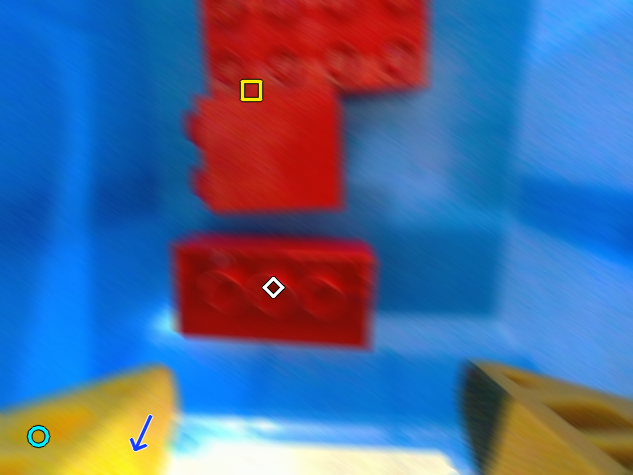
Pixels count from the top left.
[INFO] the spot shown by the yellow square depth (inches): 4.5
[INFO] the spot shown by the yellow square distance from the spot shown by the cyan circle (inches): 3.8
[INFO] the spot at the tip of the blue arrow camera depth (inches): 2.9
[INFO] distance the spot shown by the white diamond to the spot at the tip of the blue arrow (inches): 2.6
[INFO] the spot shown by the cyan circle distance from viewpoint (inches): 2.7
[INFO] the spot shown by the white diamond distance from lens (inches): 5.1
